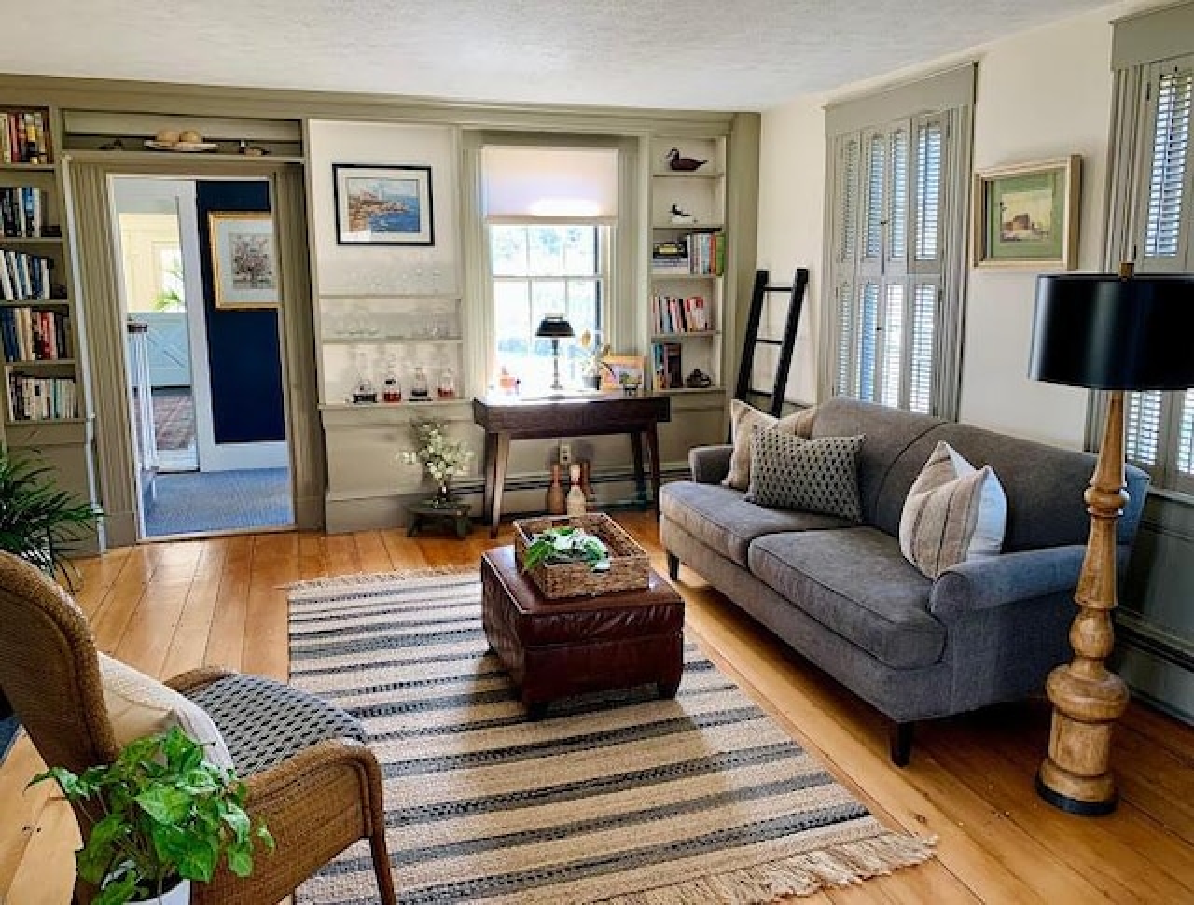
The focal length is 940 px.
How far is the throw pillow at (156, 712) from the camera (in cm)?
167.1
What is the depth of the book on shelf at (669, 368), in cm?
590.2
